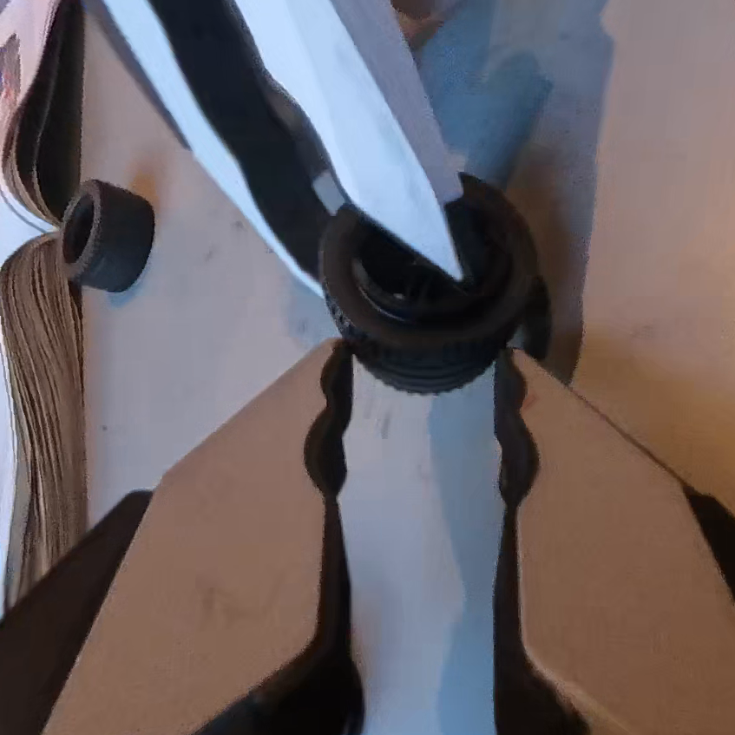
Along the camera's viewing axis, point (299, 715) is 2.7 in out.
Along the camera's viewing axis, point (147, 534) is 3.5 in out.
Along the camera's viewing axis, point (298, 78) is 4.9 in out.
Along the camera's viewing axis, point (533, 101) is 6.6 in out.
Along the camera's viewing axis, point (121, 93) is 14.1 in out.
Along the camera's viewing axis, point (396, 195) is 5.0 in out.
